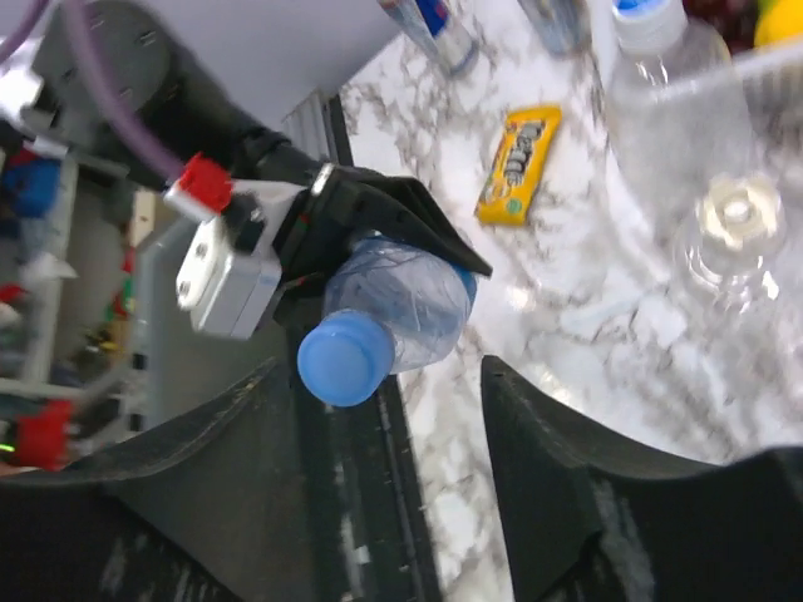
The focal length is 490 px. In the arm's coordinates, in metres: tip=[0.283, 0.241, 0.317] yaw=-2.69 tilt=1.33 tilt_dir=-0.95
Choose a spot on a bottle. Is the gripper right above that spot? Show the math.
Bottle: pixel (397, 304)
Going straight down, the gripper lands at: (620, 455)
Error right in the image ≈ -0.039 m
Error up in the image ≈ 0.052 m
Image right, in the arm's axes = (cos(yaw), sin(yaw)) = (cos(-2.69), sin(-2.69)) = (-0.900, -0.436)
Image up, in the arm's axes = (-sin(yaw), cos(yaw)) = (0.436, -0.900)
Move = error right · image right + error up · image up = -0.039 · (-0.900, -0.436) + 0.052 · (0.436, -0.900) = (0.058, -0.030) m
Goal = tip + move = (0.283, 0.241) + (0.058, -0.030) = (0.341, 0.211) m
Distance to move = √(0.058² + (-0.030)²) = 0.065 m
Lined up (within 0.02 m)? 0.065 ≥ 0.02, so no
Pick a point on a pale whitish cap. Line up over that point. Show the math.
Pale whitish cap: pixel (650, 25)
Going straight down, the gripper lands at: (620, 455)
Error right in the image ≈ 0.093 m
Error up in the image ≈ 0.176 m
Image right, in the arm's axes = (cos(yaw), sin(yaw)) = (cos(-2.69), sin(-2.69)) = (-0.900, -0.436)
Image up, in the arm's axes = (-sin(yaw), cos(yaw)) = (0.436, -0.900)
Move = error right · image right + error up · image up = 0.093 · (-0.900, -0.436) + 0.176 · (0.436, -0.900) = (-0.007, -0.199) m
Goal = tip + move = (0.283, 0.241) + (-0.007, -0.199) = (0.276, 0.042) m
Distance to move = √((-0.007)² + (-0.199)²) = 0.199 m
Lined up already (within 0.02 m)? 0.199 ≥ 0.02, so no
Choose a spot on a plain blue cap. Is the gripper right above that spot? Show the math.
Plain blue cap: pixel (346, 354)
Going straight down, the gripper lands at: (620, 455)
Error right in the image ≈ -0.025 m
Error up in the image ≈ 0.011 m
Image right, in the arm's axes = (cos(yaw), sin(yaw)) = (cos(-2.69), sin(-2.69)) = (-0.900, -0.436)
Image up, in the arm's axes = (-sin(yaw), cos(yaw)) = (0.436, -0.900)
Move = error right · image right + error up · image up = -0.025 · (-0.900, -0.436) + 0.011 · (0.436, -0.900) = (0.027, 0.001) m
Goal = tip + move = (0.283, 0.241) + (0.027, 0.001) = (0.310, 0.242) m
Distance to move = √(0.027² + 0.001²) = 0.027 m
Lined up (within 0.02 m)? 0.027 ≥ 0.02, so no
